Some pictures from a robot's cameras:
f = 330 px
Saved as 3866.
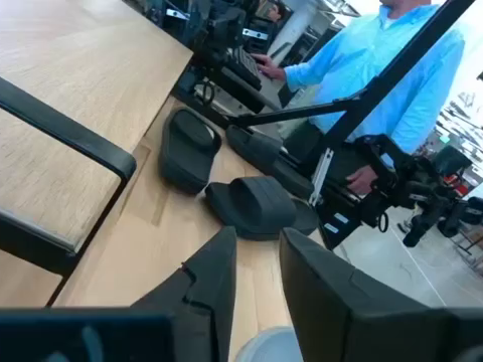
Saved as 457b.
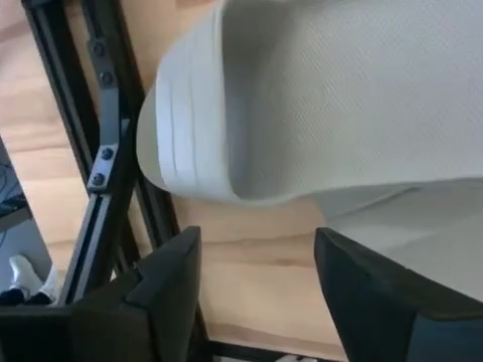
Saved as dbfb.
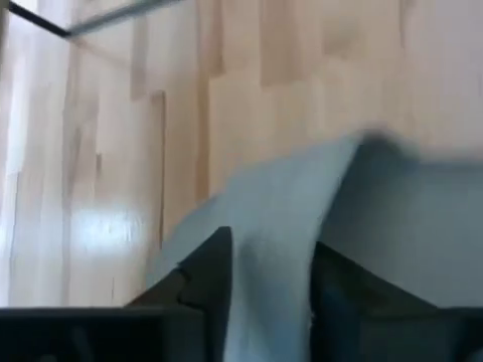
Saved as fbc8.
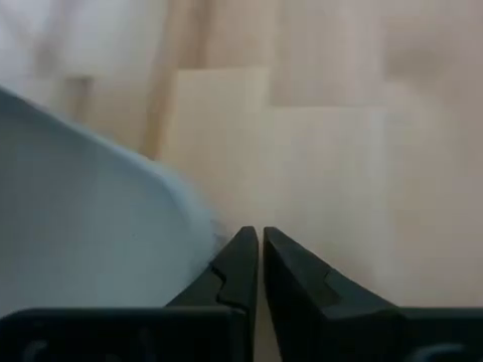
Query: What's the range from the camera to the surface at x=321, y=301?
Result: Roughly 2.4 in.
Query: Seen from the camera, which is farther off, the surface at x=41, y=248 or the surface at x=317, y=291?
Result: The surface at x=41, y=248 is further away.
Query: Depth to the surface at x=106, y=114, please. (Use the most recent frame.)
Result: Close to 5.8 in.
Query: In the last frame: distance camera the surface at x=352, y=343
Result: Roughly 1.9 in.
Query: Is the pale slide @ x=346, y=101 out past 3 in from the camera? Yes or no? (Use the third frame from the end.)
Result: Yes
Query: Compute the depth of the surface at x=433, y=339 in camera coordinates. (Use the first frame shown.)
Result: Depth: 1.5 in.
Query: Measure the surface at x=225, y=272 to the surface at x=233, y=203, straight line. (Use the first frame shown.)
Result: Estimated: 15.7 in.
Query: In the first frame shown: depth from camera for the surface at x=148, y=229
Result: Looks like 13.8 in.
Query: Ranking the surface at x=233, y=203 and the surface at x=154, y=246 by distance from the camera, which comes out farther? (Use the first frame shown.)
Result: The surface at x=233, y=203 is more distant.
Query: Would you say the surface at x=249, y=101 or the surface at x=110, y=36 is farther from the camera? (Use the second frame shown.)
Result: The surface at x=110, y=36, by depth.
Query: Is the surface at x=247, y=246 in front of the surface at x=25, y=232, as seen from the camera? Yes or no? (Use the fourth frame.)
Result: Yes
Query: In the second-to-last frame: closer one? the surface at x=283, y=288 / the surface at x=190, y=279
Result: The nearer one is the surface at x=190, y=279.
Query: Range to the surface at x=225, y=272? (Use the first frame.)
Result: Estimated at 2.9 in.
